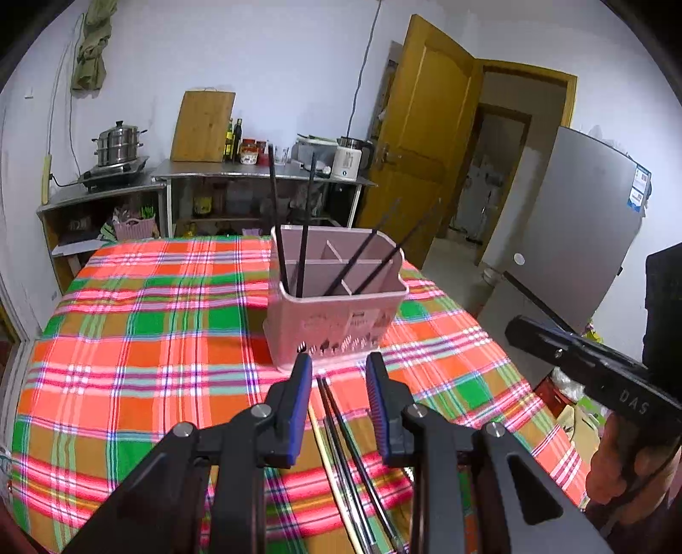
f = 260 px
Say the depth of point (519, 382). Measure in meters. 0.338 m.
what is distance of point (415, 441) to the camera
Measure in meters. 0.068 m.
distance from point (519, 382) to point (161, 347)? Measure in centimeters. 52.8 cm.
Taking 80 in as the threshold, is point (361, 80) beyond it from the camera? No.
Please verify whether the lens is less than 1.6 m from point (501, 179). No.
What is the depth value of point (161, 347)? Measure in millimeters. 263 mm.
